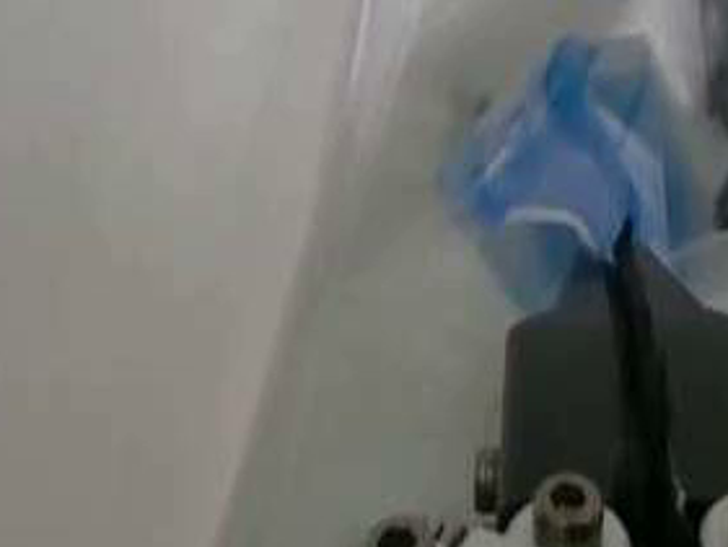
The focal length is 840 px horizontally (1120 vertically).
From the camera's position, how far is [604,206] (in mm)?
147

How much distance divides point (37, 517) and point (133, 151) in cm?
13.2

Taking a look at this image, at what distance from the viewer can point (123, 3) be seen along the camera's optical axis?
37.0 cm

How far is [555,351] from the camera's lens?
112mm

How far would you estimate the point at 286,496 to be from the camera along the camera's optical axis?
35.2 cm

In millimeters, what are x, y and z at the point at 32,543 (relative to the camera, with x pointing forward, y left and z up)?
(411, 144, -91)

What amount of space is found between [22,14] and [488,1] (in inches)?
7.28

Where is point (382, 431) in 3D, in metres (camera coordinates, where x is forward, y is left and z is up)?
(0.361, -0.010, -0.050)

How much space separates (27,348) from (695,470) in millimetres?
352

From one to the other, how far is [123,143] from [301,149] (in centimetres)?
7.3

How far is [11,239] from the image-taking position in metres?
0.384

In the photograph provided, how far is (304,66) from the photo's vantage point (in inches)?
14.97

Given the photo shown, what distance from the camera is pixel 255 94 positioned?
0.381 meters

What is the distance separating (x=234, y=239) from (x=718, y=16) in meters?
0.228

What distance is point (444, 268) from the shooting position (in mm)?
354

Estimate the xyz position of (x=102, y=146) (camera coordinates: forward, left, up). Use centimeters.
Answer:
(38.0, 10.5, 3.9)

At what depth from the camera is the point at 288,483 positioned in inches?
13.85
